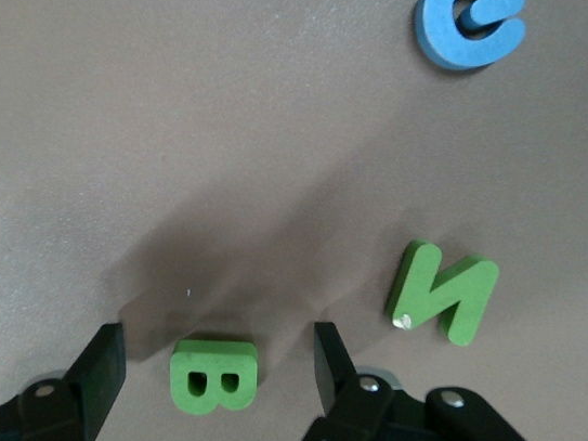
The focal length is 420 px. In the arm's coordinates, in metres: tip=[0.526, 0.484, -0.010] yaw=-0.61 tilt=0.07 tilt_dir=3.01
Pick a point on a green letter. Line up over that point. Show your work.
Green letter: at (458, 292)
Spot straight below the gripper: (218, 337)
Error right in the image: about 0.085 m
Error up in the image: about 0.025 m
Image right, in the arm's axes = (cos(yaw), sin(yaw)) = (cos(-0.61), sin(-0.61)) = (0.820, -0.573)
Image up, in the arm's axes = (-sin(yaw), cos(yaw)) = (0.573, 0.820)
Move = error right * image right + error up * image up = 0.085 * (0.820, -0.573) + 0.025 * (0.573, 0.820) = (0.084, -0.028) m
Target = tip + move = (0.526, 0.484) + (0.084, -0.028) = (0.610, 0.456) m
Length of the move = sqrt(0.084^2 + (-0.028)^2) = 0.089 m
Lined up before the move (within 0.02 m)? 0.089 >= 0.02, so no
